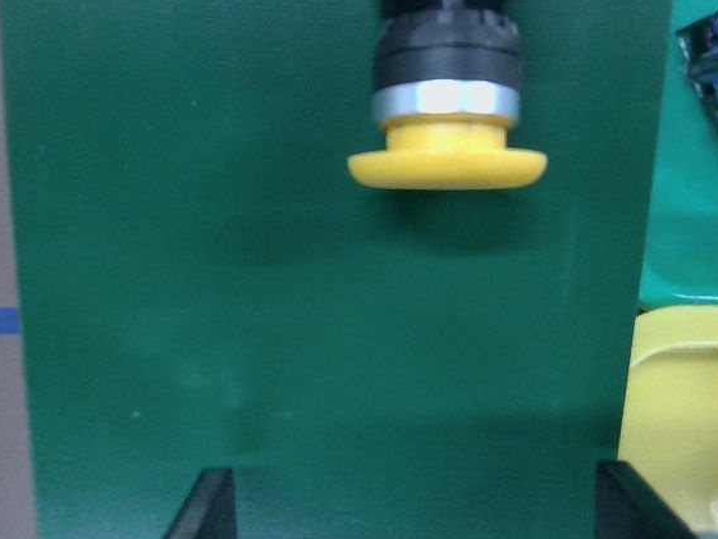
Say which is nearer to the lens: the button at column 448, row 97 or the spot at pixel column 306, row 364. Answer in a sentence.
The closer one is the button at column 448, row 97.

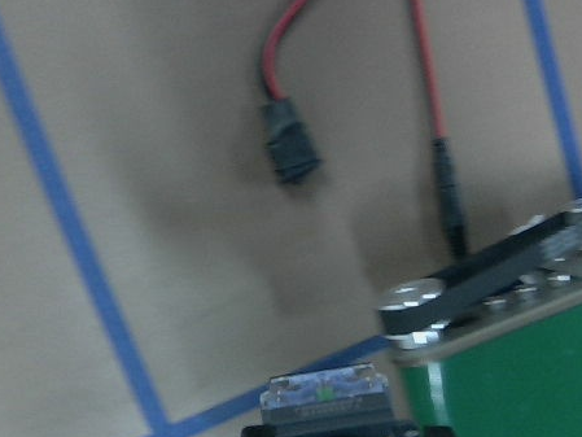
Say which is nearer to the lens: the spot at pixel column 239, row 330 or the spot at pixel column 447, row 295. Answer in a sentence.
The closer one is the spot at pixel column 447, row 295.

